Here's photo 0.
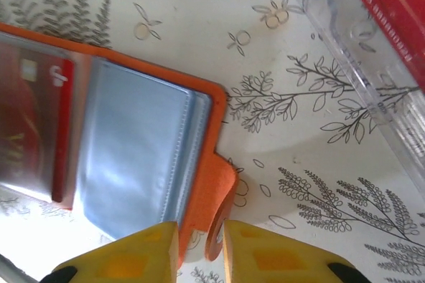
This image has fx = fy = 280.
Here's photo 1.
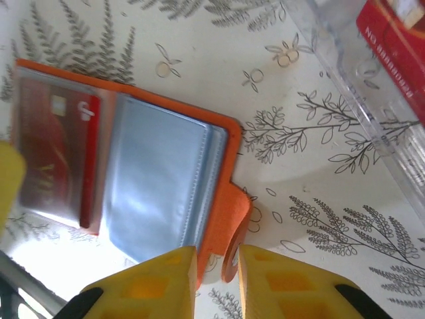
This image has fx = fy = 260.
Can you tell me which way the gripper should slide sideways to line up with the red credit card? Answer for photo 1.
left
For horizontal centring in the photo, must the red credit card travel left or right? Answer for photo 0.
right
